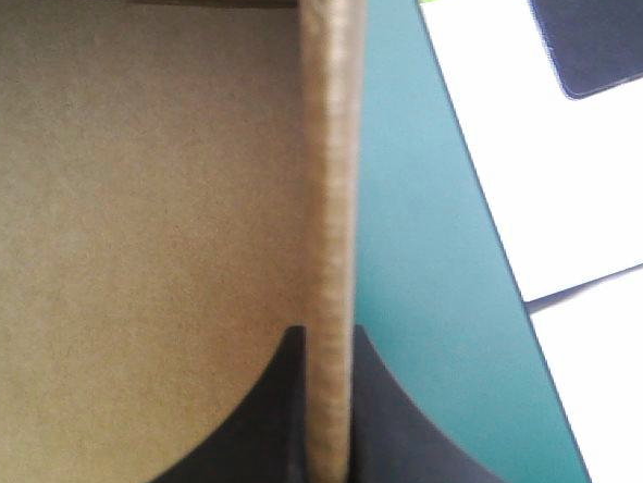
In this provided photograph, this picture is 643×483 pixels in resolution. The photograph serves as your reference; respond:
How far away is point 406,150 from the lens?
0.26 meters

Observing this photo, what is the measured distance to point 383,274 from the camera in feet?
0.85

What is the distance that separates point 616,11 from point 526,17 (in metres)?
0.07

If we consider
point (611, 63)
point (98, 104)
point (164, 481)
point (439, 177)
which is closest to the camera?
point (164, 481)

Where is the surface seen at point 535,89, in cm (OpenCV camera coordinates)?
(17.8, -12.7, 44.7)

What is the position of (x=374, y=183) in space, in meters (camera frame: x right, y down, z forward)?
(0.026, -0.028, 0.260)

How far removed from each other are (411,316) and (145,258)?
139mm

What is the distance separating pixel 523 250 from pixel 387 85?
24.3 centimetres

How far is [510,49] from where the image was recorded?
45.0 cm

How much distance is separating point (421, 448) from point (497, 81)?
43.1 cm

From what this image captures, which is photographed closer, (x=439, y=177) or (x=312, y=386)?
(x=312, y=386)

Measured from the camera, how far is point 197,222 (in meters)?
0.16

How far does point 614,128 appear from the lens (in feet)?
1.46

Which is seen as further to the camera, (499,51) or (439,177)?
(499,51)

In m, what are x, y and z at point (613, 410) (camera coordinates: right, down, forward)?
(0.229, 0.132, 0.431)

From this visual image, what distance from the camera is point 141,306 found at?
17.2 centimetres

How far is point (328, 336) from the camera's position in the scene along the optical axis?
6.7cm

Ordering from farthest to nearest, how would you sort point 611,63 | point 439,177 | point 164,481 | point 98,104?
point 611,63
point 439,177
point 98,104
point 164,481

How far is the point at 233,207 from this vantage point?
0.531ft

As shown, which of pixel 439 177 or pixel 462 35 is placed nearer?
pixel 439 177

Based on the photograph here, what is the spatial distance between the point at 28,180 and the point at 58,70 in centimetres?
3.5

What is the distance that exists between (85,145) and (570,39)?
0.42m

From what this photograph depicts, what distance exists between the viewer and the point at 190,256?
16.7 cm
